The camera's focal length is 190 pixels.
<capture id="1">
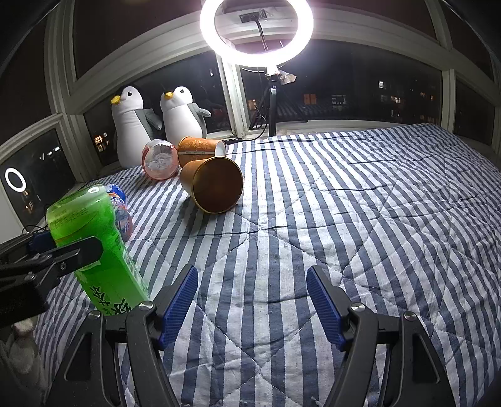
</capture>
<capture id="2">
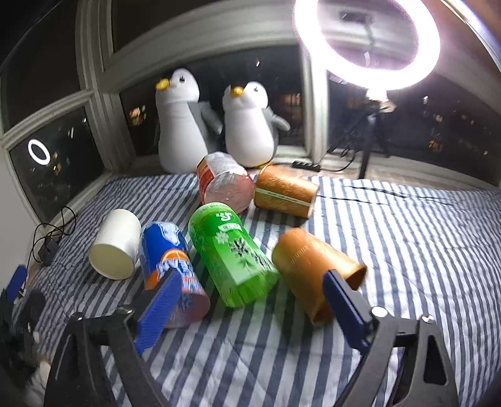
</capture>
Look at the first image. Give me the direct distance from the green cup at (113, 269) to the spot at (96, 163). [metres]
0.848 metres

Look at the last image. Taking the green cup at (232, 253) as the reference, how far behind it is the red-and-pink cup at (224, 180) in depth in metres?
0.091 metres

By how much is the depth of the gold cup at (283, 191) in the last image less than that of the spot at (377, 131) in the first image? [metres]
0.123 metres

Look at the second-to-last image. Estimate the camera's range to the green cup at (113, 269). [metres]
0.121 metres

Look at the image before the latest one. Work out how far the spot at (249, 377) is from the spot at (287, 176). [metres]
0.269 metres

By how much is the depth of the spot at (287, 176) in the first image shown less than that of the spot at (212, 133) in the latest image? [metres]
0.139 metres

